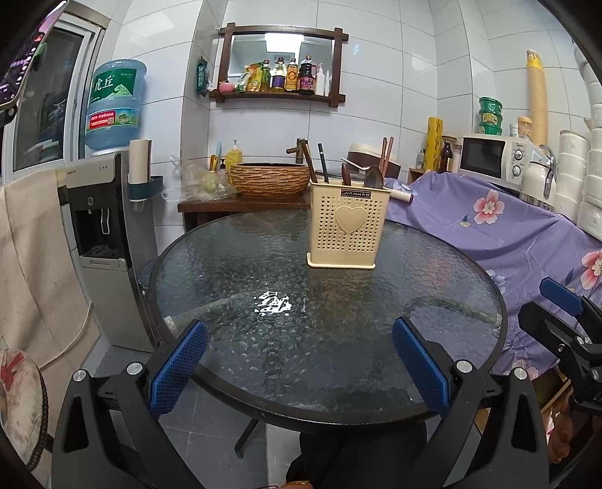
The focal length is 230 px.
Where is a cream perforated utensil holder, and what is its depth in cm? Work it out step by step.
Location: (347, 224)
Edge pixels: (310, 224), (382, 228)
Size in the image = sqrt((382 - 310)**2 + (228 - 224)**2) = 72 px
Real size ~ 13.3 cm
Depth = focal length * real size / size in the image = 230 * 13.3 / 72 = 42.5 cm
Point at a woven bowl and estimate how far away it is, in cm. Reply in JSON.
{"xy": [269, 178], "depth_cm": 90.8}
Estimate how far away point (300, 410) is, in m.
0.172
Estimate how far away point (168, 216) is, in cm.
94.6
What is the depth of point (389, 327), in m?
0.286
